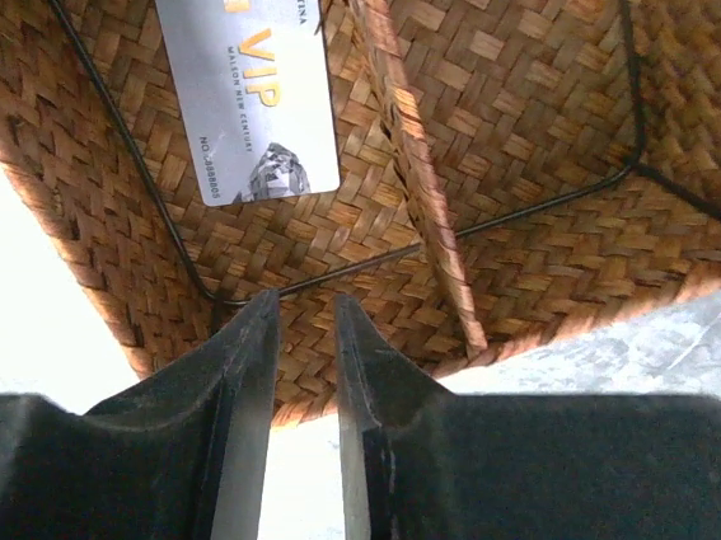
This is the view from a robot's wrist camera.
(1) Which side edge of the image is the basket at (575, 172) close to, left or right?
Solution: Right.
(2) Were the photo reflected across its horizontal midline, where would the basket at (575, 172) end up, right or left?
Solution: Right.
